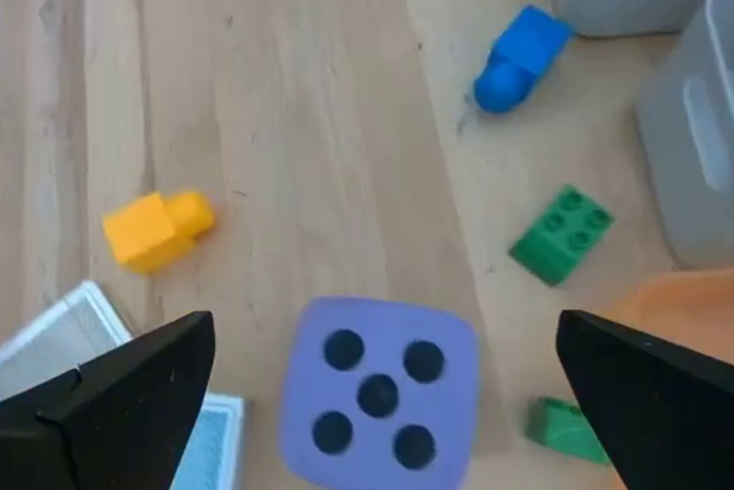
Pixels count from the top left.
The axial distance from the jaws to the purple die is 5 cm.
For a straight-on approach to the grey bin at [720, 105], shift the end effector 16 cm to the right and 4 cm up.
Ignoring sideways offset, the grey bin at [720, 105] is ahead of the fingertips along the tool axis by 12 cm.
